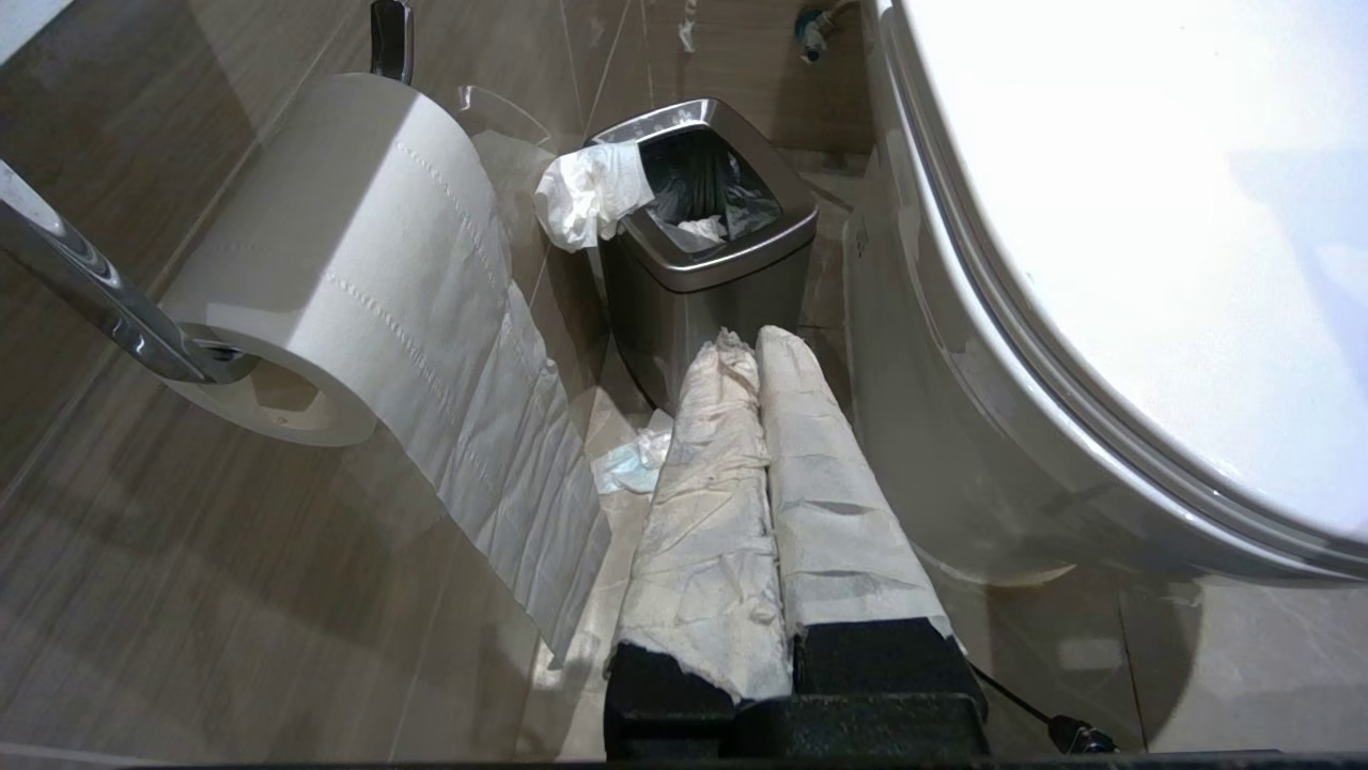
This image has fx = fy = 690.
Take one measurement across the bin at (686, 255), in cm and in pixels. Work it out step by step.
Actual size ≈ 21.3 cm
Opposite edges: (602, 269), (813, 236)
Size in pixels = √((813 - 602)² + (269 - 236)²) = 214 px
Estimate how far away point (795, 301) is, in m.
0.717
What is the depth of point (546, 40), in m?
0.549
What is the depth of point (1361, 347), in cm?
35.4
